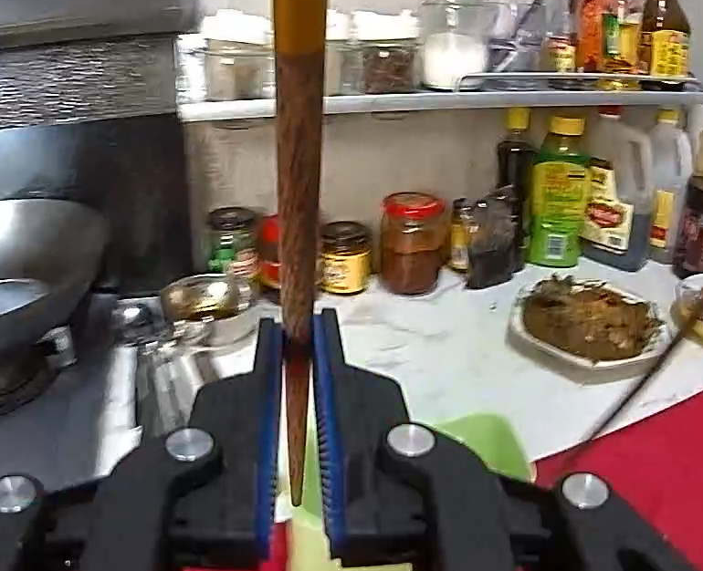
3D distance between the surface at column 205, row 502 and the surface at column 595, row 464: 19.7 in
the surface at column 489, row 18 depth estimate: 25.8 in
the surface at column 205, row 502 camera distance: 2.9 in
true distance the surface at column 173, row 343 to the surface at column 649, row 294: 27.2 in
